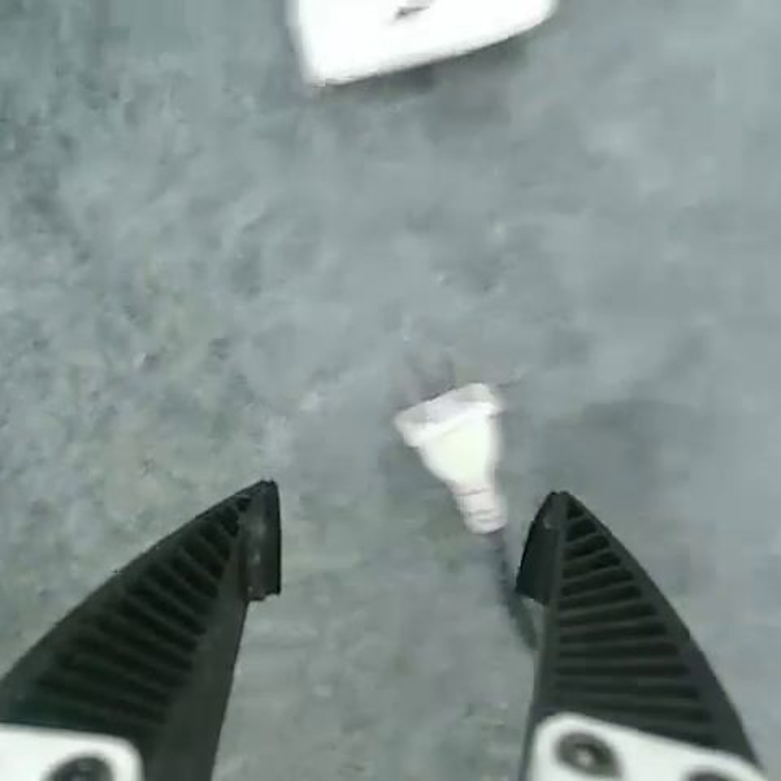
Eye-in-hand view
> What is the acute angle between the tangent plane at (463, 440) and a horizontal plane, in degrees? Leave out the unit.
5
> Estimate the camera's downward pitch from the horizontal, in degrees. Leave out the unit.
68
